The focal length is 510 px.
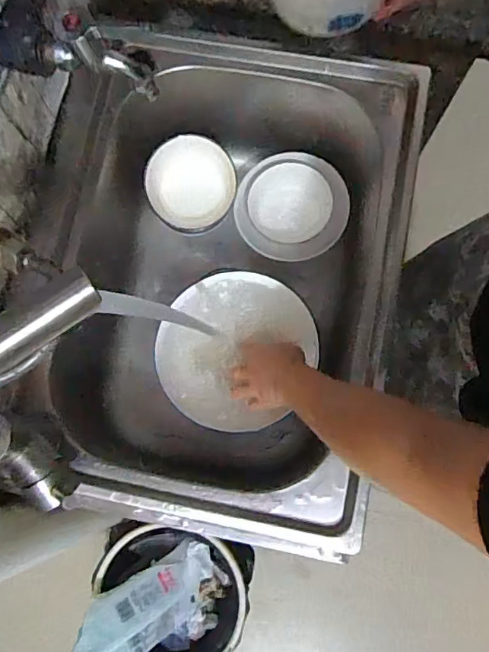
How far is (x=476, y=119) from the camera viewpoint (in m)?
0.798

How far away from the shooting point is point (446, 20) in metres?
0.586

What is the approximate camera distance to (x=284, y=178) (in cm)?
68.1

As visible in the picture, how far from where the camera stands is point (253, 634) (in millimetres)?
1045

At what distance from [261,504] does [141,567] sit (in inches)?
19.29

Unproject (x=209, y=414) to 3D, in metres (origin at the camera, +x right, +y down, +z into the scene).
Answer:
(-0.041, 0.103, 0.587)

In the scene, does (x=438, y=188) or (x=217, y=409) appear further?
(x=438, y=188)

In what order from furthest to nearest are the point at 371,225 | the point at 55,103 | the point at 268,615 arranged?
the point at 268,615 > the point at 371,225 > the point at 55,103

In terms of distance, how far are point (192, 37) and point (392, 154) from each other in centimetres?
26.4

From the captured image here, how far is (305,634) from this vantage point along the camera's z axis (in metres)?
1.074

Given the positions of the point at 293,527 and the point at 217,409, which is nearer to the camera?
the point at 293,527

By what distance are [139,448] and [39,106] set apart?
404 millimetres

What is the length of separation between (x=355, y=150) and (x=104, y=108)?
0.985ft

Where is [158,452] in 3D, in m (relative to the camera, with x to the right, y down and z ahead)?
(-0.110, 0.162, 0.640)

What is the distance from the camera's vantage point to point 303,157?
680mm

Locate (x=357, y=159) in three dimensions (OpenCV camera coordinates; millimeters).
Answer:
(139, -205, 640)

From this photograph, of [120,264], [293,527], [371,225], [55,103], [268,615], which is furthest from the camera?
[268,615]

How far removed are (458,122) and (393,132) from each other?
0.908 feet

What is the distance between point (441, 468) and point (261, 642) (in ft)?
3.110

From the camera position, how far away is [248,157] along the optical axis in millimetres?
732

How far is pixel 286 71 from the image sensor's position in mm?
592

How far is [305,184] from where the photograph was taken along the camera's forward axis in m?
0.676

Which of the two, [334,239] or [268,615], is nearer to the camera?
[334,239]
